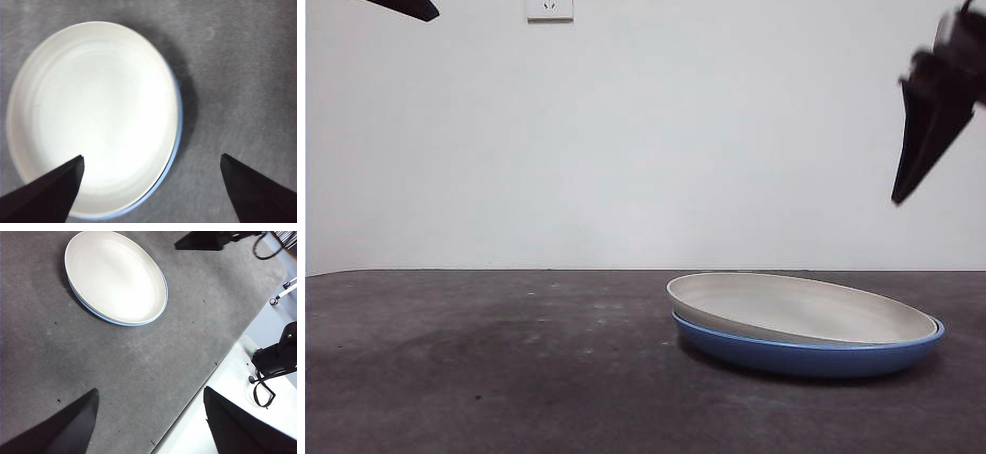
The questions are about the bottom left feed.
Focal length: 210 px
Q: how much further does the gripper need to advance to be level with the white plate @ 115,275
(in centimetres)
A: Around 35 cm.
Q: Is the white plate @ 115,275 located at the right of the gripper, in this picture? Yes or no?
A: No.
